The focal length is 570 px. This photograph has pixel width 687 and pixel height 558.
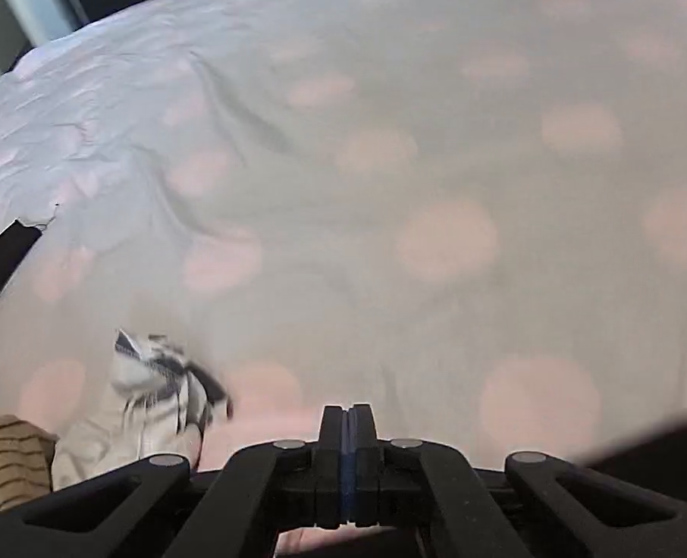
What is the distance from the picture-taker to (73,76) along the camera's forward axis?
2.501 feet

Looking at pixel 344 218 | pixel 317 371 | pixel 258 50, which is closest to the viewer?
pixel 317 371

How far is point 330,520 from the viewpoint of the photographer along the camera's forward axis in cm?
9.2

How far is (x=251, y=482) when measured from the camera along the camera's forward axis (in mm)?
83

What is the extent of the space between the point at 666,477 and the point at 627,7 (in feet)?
1.67

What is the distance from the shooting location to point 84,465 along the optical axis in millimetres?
233

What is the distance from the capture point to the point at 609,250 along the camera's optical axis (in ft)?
1.01

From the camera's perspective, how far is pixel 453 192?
1.224 feet

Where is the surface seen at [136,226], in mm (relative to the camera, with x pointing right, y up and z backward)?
(-171, 43, -444)

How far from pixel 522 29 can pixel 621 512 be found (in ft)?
1.77

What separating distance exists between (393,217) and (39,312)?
287mm

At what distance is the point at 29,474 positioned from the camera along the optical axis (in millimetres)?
215

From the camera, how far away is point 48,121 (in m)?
0.67

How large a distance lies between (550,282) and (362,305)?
4.31 inches

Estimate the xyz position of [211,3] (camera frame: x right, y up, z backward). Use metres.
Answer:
(-0.209, 0.434, -0.798)

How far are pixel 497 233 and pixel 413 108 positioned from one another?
0.542ft

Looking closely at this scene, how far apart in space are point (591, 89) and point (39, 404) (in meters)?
0.49

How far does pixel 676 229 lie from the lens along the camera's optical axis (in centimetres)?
30.4

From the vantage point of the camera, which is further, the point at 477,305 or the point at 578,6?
the point at 578,6

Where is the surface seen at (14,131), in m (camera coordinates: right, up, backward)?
(-0.474, 0.212, -0.694)

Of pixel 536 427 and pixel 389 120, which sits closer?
pixel 536 427

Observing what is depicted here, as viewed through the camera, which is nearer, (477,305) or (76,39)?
(477,305)

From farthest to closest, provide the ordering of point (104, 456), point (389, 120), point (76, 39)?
1. point (76, 39)
2. point (389, 120)
3. point (104, 456)
